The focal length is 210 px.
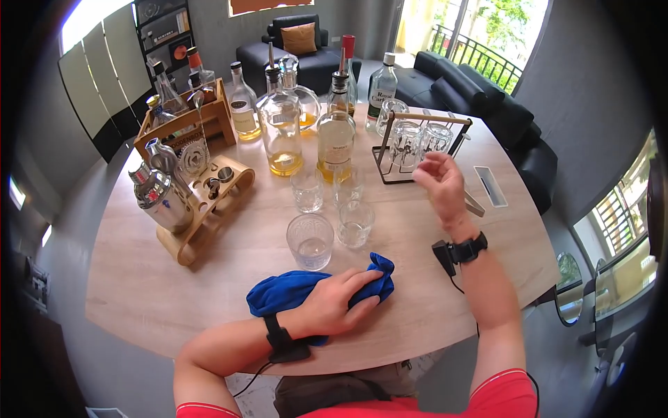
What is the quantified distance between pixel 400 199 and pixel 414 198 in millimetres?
41

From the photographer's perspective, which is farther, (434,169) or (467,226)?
(434,169)

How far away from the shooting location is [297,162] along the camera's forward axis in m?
0.51

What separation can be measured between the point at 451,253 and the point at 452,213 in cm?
7.8

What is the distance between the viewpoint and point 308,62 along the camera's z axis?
1.61m

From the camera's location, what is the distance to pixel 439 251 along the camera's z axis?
13.78 inches

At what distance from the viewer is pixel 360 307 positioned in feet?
1.00

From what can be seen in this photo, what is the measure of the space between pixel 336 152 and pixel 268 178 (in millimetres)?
194

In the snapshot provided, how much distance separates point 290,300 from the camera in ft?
1.09

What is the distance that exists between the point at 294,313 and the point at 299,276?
0.234 feet

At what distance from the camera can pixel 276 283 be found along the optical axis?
0.34 meters

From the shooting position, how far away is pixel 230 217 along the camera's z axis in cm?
44.1

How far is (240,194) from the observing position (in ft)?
1.55

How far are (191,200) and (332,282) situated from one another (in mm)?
344

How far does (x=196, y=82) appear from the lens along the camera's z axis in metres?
0.39

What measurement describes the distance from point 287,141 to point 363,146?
21.5 centimetres

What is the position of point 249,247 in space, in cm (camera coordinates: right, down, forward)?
(-18.5, 8.5, 41.8)

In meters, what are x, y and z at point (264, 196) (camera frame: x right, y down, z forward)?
(-0.171, -0.026, 0.483)

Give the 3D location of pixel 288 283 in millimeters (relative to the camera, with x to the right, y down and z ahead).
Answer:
(-85, 131, 346)
